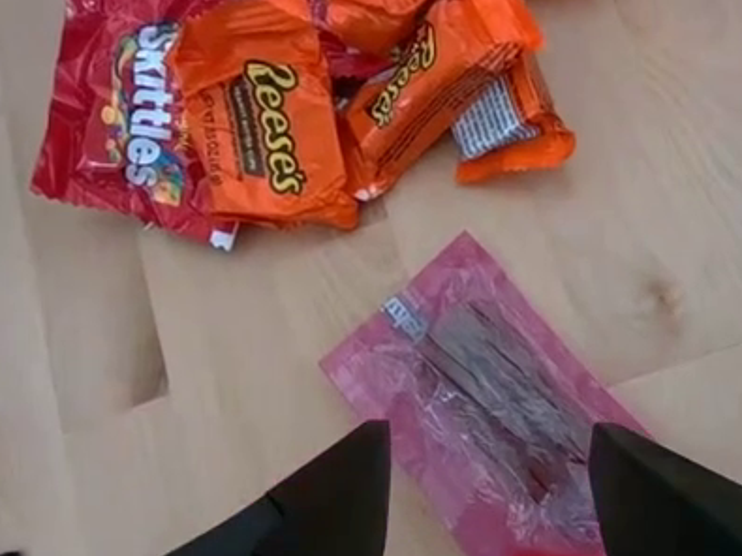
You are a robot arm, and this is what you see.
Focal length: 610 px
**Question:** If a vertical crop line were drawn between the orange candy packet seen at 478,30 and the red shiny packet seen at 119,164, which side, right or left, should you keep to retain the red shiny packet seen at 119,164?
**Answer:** left

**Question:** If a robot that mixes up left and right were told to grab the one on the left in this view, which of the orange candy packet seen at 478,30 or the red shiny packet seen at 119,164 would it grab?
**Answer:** the orange candy packet

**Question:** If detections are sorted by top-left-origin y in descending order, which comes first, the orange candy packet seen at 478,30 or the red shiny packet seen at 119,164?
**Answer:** the red shiny packet

